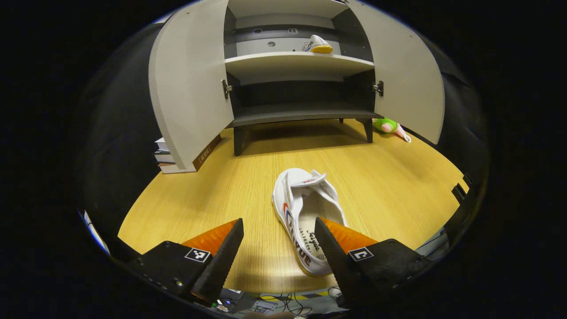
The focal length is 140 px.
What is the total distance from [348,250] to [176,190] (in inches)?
15.54

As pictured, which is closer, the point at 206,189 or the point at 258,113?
the point at 206,189

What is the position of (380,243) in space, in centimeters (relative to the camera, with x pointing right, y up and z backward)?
(7.3, -7.0, -6.8)

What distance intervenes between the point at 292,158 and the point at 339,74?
428 millimetres

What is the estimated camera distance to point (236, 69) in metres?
0.323

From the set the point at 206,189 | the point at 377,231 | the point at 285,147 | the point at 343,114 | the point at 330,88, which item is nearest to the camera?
the point at 377,231

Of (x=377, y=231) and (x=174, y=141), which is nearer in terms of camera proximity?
(x=174, y=141)

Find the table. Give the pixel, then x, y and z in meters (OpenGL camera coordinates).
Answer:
[212,195], at (-0.152, -0.087, -0.274)

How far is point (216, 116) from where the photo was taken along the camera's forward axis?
0.252 m

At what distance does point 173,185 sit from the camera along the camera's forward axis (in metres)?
0.309

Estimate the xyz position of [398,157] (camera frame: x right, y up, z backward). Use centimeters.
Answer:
(34.8, 0.9, -31.6)

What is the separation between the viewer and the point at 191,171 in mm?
360

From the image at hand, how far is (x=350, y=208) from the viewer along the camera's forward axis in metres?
0.209

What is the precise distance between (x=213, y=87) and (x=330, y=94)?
505mm

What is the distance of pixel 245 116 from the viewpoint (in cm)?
38.6

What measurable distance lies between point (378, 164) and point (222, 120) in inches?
15.63

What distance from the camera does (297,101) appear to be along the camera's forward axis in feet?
1.772

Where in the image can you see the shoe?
[303, 212]

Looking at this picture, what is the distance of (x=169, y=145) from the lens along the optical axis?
0.130m
